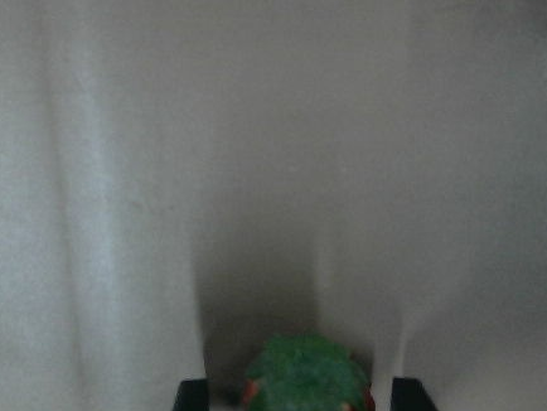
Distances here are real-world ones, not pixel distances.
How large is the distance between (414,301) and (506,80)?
0.060 meters

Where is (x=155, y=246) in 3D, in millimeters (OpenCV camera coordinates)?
(-30, 10, 148)

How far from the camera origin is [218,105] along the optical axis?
0.140 metres

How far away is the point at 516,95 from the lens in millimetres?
142

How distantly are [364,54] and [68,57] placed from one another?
69mm

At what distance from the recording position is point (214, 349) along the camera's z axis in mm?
156

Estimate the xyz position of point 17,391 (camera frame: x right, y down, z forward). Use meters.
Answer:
(-0.069, 0.050, 0.157)

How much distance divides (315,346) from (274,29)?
7.6 centimetres

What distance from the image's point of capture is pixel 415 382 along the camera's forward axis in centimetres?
15.3

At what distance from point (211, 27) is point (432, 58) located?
5.2 centimetres

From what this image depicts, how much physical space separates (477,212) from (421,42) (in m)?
0.045

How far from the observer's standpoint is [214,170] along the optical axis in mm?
144

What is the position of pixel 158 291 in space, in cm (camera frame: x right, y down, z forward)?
(-3.0, 2.2, 15.1)

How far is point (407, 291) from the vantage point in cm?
15.4

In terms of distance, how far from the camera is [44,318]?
0.152m

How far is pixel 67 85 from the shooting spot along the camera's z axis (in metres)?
0.137

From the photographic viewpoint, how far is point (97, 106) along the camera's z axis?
13.9 cm

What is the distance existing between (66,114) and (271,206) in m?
0.054
